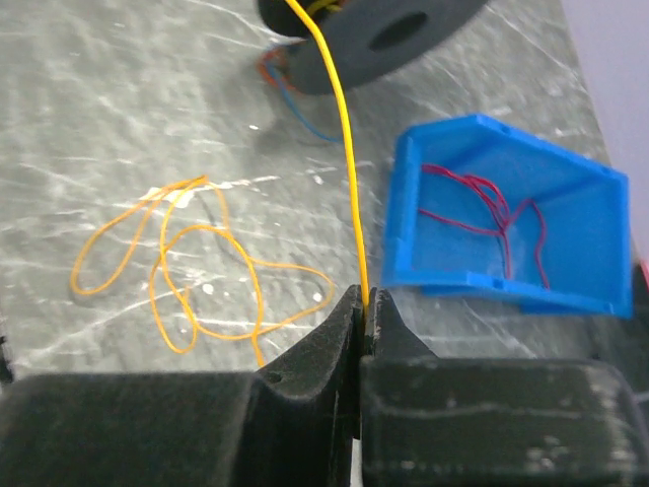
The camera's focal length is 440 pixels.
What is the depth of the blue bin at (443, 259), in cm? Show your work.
True size ≈ 24.9 cm
Edges: (389, 193), (629, 235)
Apparent size = sqrt((629 - 389)^2 + (235 - 193)^2) = 244 px
Distance = focal length * true size / apparent size = 440 * 24.9 / 244 = 44.9 cm
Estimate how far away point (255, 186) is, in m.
0.396
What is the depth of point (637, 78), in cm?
58.8
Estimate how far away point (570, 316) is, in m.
0.551
